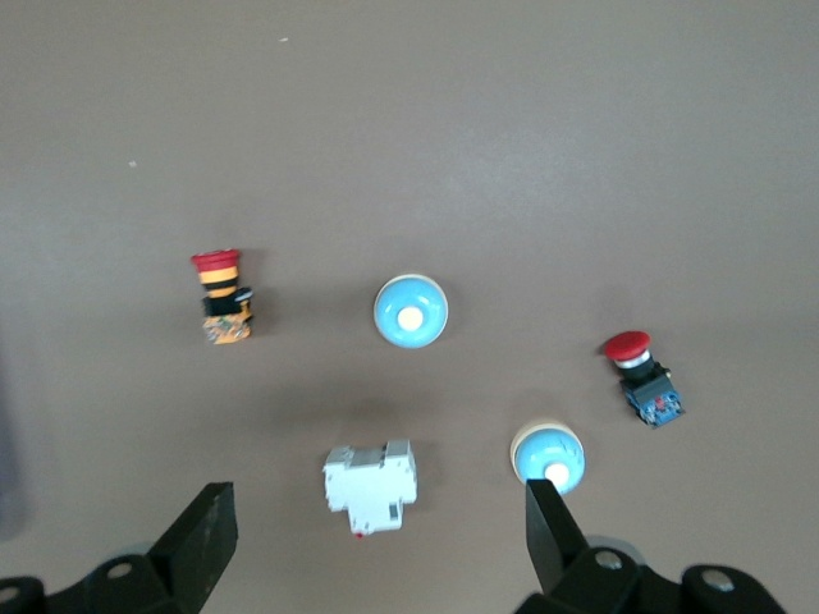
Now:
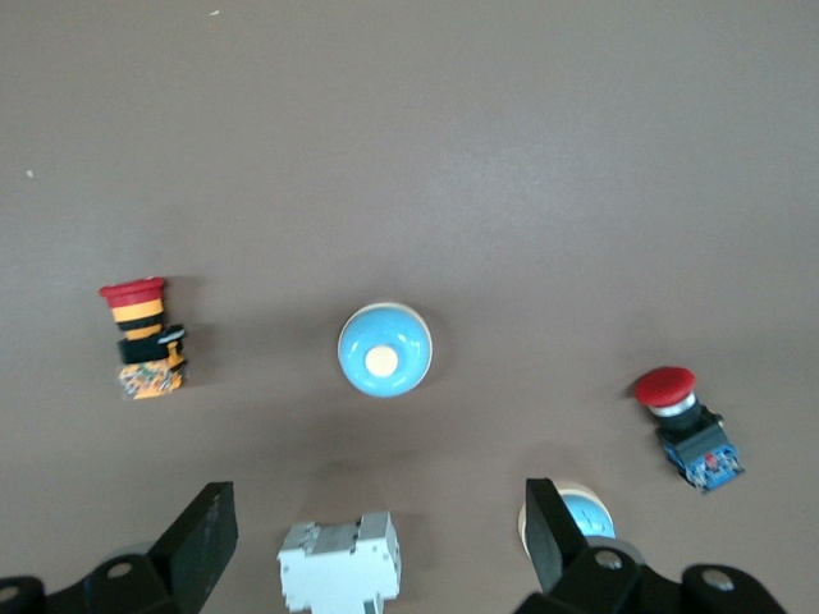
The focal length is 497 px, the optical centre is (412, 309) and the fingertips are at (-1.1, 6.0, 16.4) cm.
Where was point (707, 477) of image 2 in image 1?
[656, 416]
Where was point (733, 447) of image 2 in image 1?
[677, 393]
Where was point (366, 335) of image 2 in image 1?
[397, 299]
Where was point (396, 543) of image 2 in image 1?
[413, 463]
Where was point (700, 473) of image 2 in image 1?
[651, 413]
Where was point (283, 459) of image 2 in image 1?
[327, 395]
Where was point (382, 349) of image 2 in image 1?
[409, 311]
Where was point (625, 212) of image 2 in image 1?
[603, 209]
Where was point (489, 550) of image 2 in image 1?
[486, 472]
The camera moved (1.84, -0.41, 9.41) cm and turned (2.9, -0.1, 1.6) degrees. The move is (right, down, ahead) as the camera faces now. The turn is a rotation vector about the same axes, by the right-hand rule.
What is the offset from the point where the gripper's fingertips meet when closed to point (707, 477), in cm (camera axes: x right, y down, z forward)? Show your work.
Match in image 1: (656, 416)
Lens distortion: small
With the camera's turn undone = (656, 416) rotated by (-2.9, 0.1, -1.6) degrees = (663, 436)
Shift in x = 663 - 707 = -44 px
Pixels from centre = 663 - 412 = 251 px
Depth = (focal length × move right - pixels from centre × move ahead) / shift = (497 × 1.84 - 251 × 9.41) / (-44) = (914.48 - 2361.91) / (-44) = -1447.43 / (-44) = 32.9 cm
Right of the camera ≈ 19.7 cm
Down from the camera ≈ 11.4 cm
Offset = (right, down, depth) - fingertips = (19.7, 11.4, 32.9) - (-1.1, 6.0, 16.4) = (20.8, 5.4, 16.5) cm
If I closed now, would that point be between the fingertips? no
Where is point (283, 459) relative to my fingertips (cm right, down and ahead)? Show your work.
Match in image 1: (327, 395)
Lens distortion: small
With the camera's turn undone = (327, 395) rotated by (-2.9, 0.1, -1.6) degrees = (330, 423)
Shift in x = 330 - 283 = 47 px
Pixels from centre = 330 - 412 = -82 px
Depth = (focal length × move right - pixels from centre × move ahead) / shift = (497 × 1.84 - (-82) × 9.41) / 47 = (914.48 - (-771.62)) / 47 = 1686.1 / 47 = 35.9 cm
Right of the camera = (x - centre x) × depth / focal length = (283 - 412) × 35.9 / 497 = -9.3 cm
Down from the camera = (y - centre y) × depth / focal length = (459 - 309) × 35.9 / 497 = 10.8 cm
Offset = (right, down, depth) - fingertips = (-9.3, 10.8, 35.9) - (-1.1, 6.0, 16.4) = (-8.2, 4.8, 19.5) cm
If I closed now, would that point be between the fingertips? no
